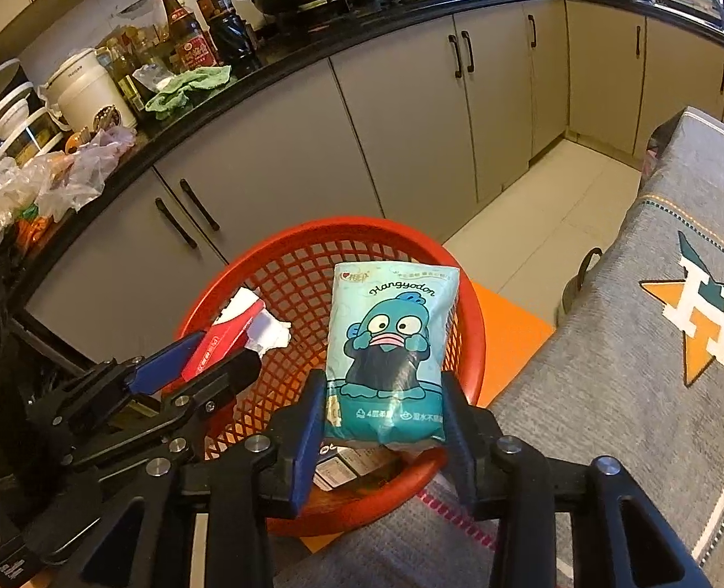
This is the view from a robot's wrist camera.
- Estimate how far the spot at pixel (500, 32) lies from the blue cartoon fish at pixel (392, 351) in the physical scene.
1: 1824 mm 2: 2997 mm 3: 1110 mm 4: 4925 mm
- 3: 1110 mm
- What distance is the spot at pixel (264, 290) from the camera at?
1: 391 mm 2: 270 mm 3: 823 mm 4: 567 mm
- 2: 270 mm
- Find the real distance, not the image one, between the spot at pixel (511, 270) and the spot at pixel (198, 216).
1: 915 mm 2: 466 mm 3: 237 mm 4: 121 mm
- 1: 915 mm
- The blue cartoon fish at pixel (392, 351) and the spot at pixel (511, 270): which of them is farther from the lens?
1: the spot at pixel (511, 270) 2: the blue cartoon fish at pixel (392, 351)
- 1: the spot at pixel (511, 270)
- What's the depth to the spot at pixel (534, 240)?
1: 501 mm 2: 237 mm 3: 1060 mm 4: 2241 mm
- 3: 1060 mm
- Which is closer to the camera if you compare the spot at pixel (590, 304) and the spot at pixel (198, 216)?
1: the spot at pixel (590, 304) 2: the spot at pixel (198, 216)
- 1: the spot at pixel (590, 304)
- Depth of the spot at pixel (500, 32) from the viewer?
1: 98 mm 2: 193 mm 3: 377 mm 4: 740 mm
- 4: 740 mm
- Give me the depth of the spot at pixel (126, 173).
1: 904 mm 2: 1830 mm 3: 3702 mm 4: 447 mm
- 4: 447 mm
